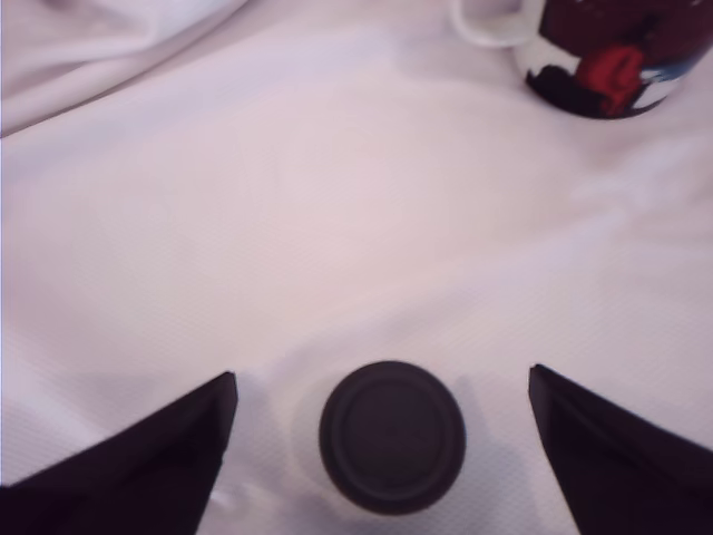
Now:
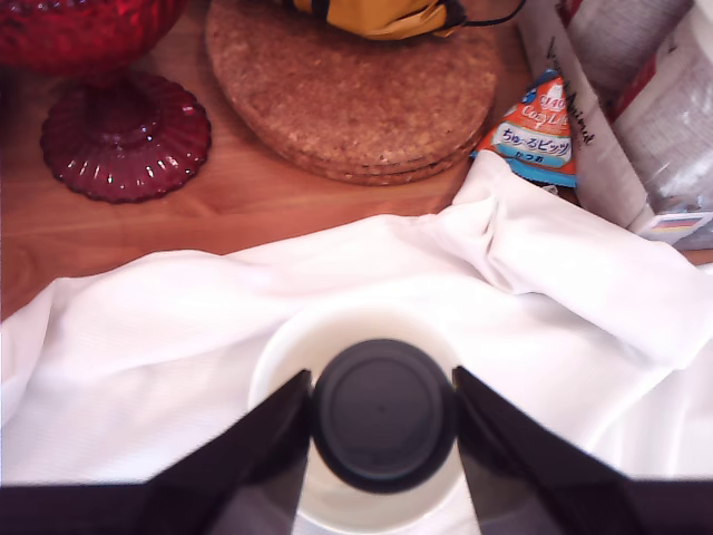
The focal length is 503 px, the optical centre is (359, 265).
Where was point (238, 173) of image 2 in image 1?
out of view
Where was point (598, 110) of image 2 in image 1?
out of view
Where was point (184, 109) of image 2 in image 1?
out of view
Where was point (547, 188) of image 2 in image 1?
out of view
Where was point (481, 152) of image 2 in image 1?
out of view
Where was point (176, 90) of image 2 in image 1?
out of view
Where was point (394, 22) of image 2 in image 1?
out of view
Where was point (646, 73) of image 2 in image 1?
out of view
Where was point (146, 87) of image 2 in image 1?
out of view
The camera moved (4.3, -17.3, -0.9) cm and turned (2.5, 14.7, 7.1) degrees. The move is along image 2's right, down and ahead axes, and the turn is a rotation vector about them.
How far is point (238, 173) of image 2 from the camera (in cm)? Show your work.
Same point in image 1: out of view, so can't triangulate
Estimated depth ≈ 30.7 cm
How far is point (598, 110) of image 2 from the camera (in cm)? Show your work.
Same point in image 1: out of view, so can't triangulate
Estimated depth ≈ 29.0 cm
